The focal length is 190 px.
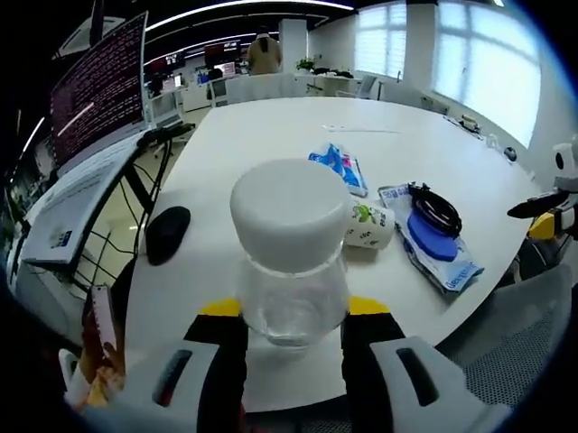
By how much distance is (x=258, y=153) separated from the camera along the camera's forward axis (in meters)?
0.426

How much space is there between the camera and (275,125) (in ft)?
1.882

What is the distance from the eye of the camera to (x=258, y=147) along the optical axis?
0.452m

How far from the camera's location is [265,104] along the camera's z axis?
84.3 cm

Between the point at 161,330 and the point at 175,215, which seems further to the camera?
the point at 175,215

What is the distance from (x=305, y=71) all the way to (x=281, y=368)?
12.800 ft

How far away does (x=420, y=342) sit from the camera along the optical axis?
0.047 meters

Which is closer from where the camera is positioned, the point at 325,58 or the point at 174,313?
the point at 174,313

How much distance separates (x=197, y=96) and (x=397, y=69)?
4.563 m

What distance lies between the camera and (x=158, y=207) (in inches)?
11.83

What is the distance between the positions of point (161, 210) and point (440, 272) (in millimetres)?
462

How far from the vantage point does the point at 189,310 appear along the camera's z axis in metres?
0.175

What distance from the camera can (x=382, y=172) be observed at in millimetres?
369

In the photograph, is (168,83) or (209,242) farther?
(168,83)

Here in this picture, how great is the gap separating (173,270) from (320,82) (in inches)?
158.29

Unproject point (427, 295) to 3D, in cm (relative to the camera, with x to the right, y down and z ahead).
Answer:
(16.6, 10.1, 18.1)

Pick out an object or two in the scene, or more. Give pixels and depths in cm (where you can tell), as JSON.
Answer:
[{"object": "coiled black cable", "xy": [437, 208]}, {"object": "clear jar", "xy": [292, 293]}, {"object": "white desk", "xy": [262, 126], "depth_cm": 57.0}, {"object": "blue disc", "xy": [432, 233], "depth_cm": 23.5}, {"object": "paper cup", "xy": [370, 225], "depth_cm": 20.3}, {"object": "broad white lid", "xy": [291, 215], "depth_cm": 4.7}]

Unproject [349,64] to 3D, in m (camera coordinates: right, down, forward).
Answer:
(1.274, -3.534, 3.315)
